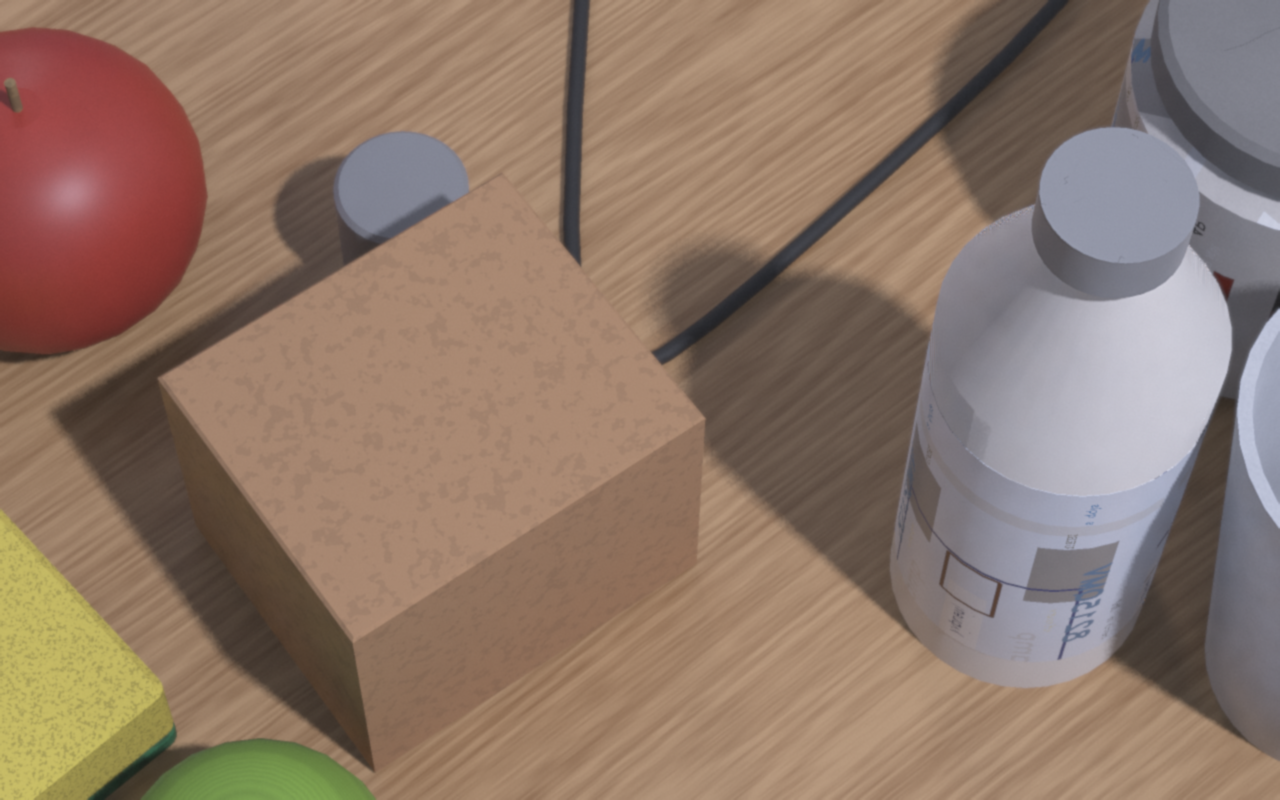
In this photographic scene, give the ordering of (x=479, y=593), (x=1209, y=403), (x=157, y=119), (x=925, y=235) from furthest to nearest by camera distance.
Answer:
(x=925, y=235) → (x=157, y=119) → (x=479, y=593) → (x=1209, y=403)

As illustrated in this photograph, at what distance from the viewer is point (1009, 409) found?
2.036 ft

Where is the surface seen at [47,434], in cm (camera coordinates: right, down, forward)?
(-14.1, 0.8, 75.1)

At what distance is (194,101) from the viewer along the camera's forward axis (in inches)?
31.36

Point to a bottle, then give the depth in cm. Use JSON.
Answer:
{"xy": [1060, 416], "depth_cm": 61.7}

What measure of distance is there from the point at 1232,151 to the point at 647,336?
0.16 metres

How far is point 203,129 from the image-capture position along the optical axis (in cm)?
79.3

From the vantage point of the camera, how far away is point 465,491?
2.174ft

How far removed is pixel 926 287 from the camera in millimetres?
773

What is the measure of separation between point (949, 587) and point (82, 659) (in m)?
0.19

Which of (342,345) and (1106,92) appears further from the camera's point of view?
(1106,92)

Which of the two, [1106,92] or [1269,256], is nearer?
[1269,256]

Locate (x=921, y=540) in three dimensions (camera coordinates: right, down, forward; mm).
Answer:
(62, 31, 693)

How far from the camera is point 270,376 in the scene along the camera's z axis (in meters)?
0.68

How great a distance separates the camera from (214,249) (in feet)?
2.55

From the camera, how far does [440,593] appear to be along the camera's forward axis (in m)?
0.66

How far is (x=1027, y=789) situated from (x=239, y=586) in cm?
18.7

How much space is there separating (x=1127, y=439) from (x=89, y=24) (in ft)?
1.05
